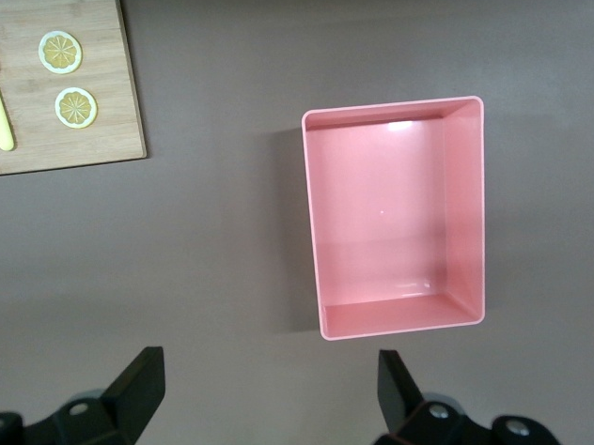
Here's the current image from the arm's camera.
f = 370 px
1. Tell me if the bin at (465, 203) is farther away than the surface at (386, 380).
yep
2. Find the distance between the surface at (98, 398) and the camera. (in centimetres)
around 11.3 centimetres
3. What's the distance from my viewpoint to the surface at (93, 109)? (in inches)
around 21.3 inches
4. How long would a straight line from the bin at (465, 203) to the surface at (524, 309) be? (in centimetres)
around 25.0 centimetres
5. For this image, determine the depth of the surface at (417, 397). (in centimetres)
around 11.3 centimetres
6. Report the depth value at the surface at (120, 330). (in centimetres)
around 61.2 centimetres
